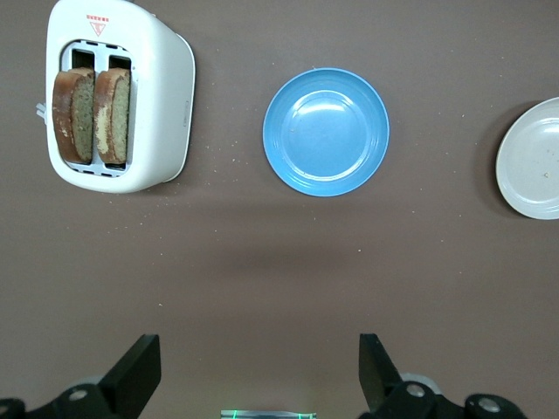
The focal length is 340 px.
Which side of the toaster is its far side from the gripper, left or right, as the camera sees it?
left
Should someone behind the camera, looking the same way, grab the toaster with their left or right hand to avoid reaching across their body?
left
